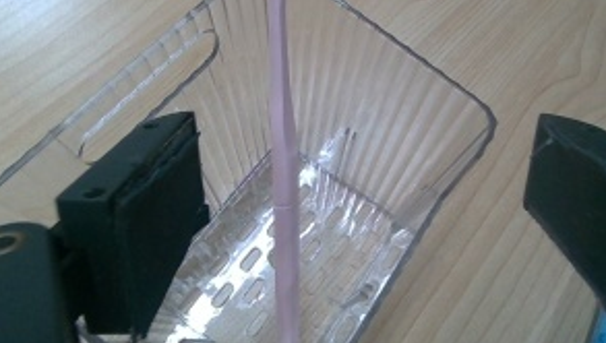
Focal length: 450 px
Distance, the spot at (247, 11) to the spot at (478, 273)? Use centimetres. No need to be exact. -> Approx. 16 centimetres
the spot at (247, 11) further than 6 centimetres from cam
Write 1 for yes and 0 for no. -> 1
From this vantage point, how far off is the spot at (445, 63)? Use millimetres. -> Approx. 264 millimetres
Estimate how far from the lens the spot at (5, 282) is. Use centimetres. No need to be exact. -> Approx. 7 centimetres
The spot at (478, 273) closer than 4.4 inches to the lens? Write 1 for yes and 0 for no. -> 0
